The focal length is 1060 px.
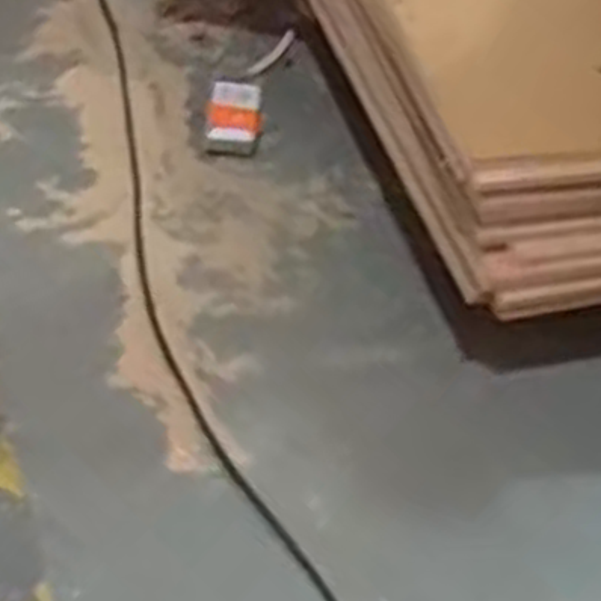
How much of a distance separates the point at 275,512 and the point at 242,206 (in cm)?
44.7

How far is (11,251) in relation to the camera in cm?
124.2

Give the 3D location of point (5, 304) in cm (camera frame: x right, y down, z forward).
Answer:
(-34.2, 0.4, 119.3)

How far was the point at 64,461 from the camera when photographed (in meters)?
1.075

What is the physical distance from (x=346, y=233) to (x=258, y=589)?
505mm

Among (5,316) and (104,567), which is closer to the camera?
(104,567)

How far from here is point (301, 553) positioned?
105.3cm

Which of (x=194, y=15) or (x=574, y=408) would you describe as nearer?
(x=574, y=408)

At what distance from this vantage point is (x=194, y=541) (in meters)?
1.039

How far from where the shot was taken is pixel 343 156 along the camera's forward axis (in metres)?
1.442

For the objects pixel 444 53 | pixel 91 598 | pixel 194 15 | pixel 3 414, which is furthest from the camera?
pixel 194 15

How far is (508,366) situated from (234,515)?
15.68 inches

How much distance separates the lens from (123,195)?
52.64 inches

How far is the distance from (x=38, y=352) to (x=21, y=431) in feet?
0.324

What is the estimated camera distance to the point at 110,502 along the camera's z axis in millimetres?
1053

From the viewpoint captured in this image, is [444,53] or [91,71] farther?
[91,71]

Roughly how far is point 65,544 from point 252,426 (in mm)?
243

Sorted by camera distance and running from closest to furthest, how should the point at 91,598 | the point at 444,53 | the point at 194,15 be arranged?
the point at 91,598
the point at 444,53
the point at 194,15

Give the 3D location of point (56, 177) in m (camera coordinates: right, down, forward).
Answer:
(-0.314, -0.159, 1.332)

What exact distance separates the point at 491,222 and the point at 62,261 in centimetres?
49.5

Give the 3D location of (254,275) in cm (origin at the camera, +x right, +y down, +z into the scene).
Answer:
(-5.8, -3.0, 130.0)

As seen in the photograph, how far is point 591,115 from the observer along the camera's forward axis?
117.9 centimetres

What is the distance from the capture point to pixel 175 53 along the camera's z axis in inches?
60.44
